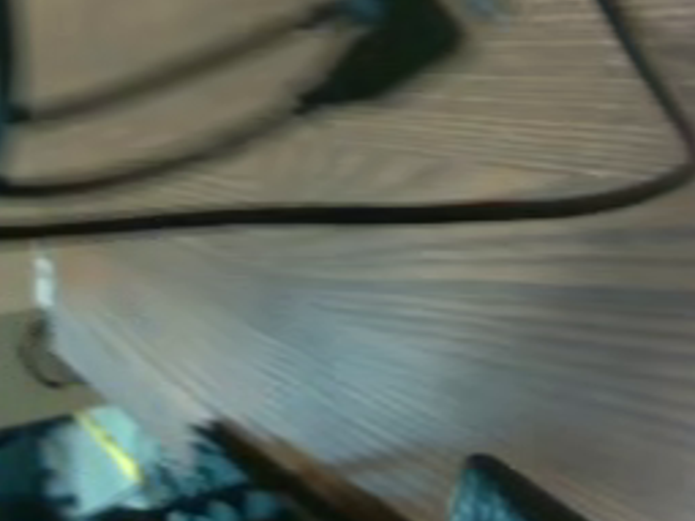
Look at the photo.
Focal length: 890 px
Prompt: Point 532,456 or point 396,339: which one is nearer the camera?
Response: Point 532,456.

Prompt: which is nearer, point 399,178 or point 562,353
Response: Point 562,353.

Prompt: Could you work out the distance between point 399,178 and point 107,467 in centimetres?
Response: Approx. 285.5cm.

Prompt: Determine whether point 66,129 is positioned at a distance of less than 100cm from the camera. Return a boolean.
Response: True

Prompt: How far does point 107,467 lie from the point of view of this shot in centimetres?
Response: Approx. 305.3cm.

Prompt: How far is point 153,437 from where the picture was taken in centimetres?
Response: Approx. 73.8cm.

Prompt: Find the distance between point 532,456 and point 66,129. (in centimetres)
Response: Approx. 59.2cm.

